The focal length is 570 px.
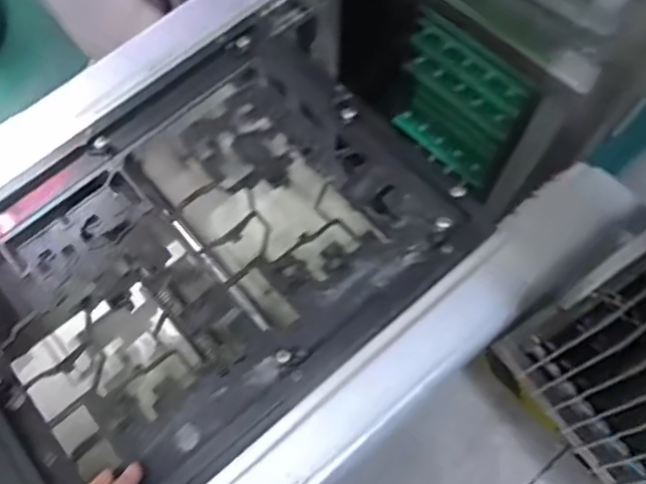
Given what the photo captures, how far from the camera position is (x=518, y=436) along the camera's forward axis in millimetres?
1096

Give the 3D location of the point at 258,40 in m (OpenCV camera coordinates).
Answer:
(-0.053, -0.163, 0.464)

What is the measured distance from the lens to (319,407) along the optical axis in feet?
1.144

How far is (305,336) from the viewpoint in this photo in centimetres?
36.9

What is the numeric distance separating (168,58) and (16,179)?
0.156 metres

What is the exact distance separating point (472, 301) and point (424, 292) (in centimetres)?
3.1

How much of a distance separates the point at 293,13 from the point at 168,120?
0.534ft

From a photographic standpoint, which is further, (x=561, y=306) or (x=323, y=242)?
(x=561, y=306)

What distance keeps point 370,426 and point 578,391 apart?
1.688ft

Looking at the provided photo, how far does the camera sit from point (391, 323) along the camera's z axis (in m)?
0.372

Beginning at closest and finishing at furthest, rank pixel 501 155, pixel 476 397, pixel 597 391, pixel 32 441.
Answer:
pixel 32 441, pixel 501 155, pixel 597 391, pixel 476 397

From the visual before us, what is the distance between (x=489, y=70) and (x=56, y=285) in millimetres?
448

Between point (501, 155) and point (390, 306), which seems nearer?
point (390, 306)

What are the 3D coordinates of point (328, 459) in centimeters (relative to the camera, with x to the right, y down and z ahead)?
(0.3, 13.0, 33.5)

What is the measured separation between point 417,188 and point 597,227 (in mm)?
118

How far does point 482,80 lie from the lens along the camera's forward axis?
594mm

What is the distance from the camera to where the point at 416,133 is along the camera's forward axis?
0.747 metres

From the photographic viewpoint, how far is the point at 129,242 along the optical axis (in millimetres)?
408

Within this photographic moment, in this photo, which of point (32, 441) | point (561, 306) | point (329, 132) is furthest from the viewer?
point (561, 306)

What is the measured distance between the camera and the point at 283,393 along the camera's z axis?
1.161 ft

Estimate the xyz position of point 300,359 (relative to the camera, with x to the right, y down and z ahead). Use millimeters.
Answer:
(-15, 75, 358)

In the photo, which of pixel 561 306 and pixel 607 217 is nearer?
pixel 607 217

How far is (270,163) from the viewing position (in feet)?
1.414
